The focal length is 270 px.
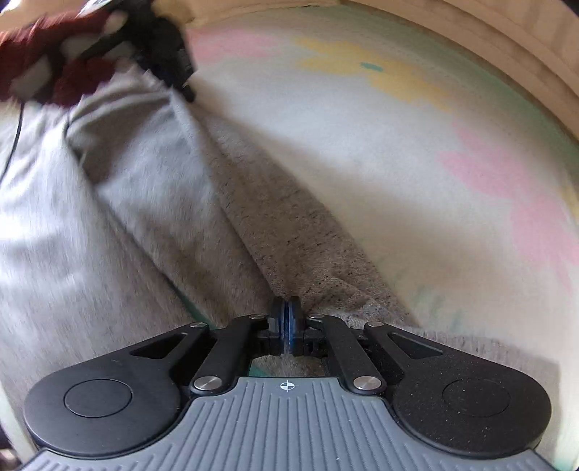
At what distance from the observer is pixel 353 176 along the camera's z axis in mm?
236

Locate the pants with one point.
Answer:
(126,217)

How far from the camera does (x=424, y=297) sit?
0.593 ft

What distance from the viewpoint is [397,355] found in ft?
0.22

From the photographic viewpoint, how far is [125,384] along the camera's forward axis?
0.172 ft

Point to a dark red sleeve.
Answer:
(77,82)

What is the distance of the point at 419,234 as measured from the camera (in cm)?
21.0

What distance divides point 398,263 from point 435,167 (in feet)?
0.49

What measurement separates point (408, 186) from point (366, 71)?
0.28 metres

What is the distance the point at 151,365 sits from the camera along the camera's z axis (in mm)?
61

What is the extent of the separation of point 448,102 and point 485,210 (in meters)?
0.27

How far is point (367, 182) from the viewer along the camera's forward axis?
233 millimetres

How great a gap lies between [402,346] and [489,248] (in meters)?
0.22

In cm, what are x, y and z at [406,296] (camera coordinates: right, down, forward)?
(9.1, 3.4, 18.0)

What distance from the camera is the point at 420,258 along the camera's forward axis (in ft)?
0.65

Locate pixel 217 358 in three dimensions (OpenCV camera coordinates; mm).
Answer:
(-17, 29, 68)

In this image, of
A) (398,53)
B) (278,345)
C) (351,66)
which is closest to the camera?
(278,345)

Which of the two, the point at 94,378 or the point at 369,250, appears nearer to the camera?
the point at 94,378

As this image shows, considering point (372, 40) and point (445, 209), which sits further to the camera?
point (372, 40)
